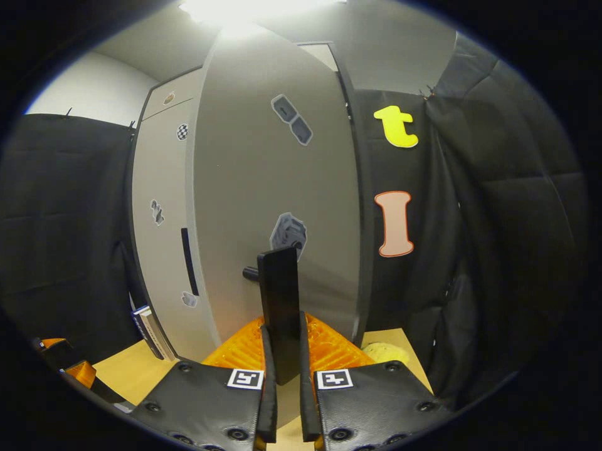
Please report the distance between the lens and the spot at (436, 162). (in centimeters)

77.0cm

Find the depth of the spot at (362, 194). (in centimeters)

28.9cm

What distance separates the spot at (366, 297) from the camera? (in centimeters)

31.1cm

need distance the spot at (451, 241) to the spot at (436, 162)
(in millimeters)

424mm

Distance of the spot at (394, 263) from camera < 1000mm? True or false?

True

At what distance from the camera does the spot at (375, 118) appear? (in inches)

32.1in

